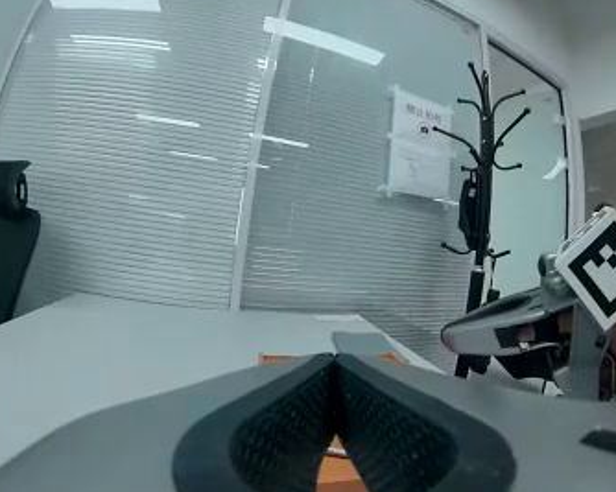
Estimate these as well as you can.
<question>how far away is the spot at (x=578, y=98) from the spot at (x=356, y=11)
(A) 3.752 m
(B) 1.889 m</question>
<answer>B</answer>
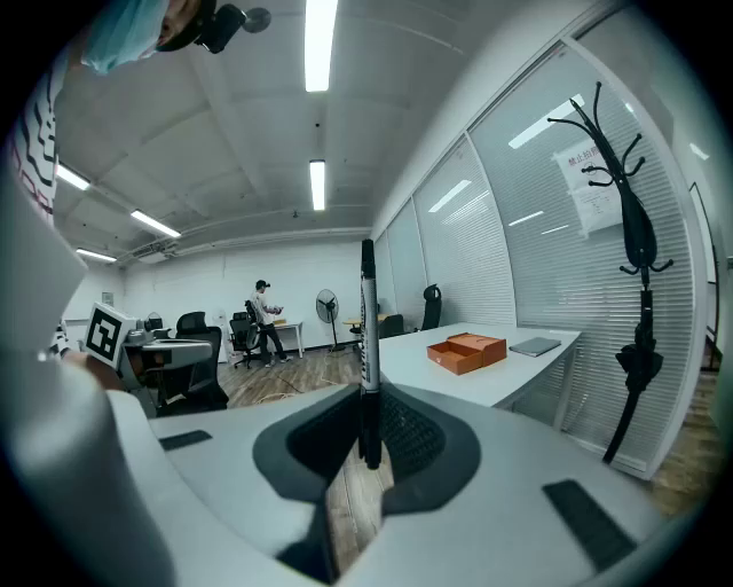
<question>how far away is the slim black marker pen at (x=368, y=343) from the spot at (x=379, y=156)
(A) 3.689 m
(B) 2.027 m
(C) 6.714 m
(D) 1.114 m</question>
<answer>A</answer>
